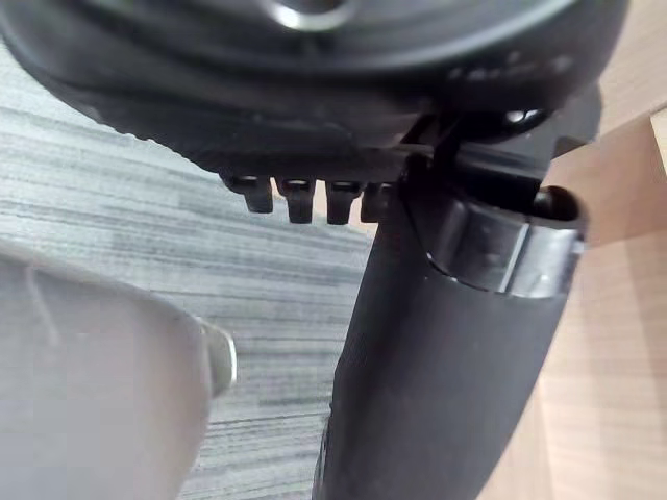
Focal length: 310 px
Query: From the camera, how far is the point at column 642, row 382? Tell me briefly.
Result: 513 mm.
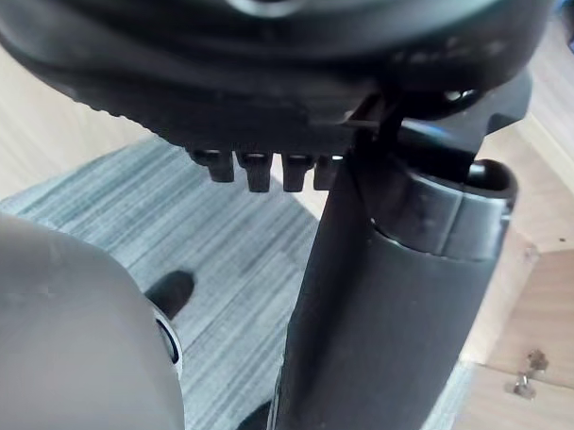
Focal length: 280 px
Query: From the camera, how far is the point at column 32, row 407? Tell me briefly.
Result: 101 mm.
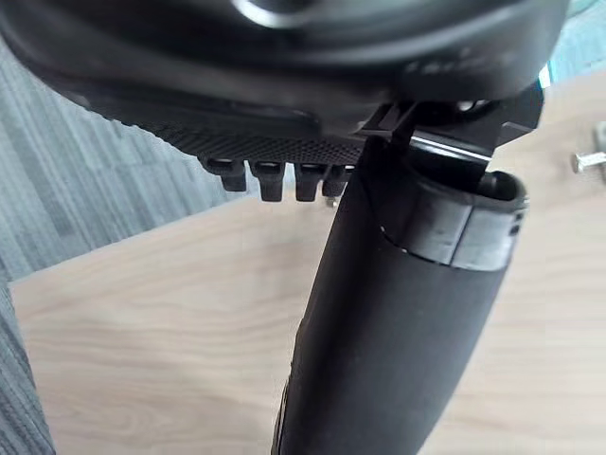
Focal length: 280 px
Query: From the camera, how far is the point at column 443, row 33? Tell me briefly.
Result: 36 mm.
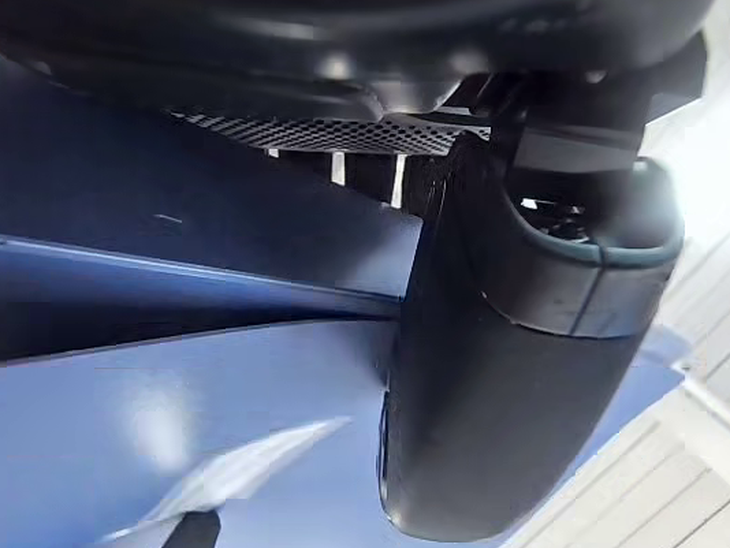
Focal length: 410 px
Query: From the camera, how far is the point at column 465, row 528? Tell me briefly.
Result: 76 mm.
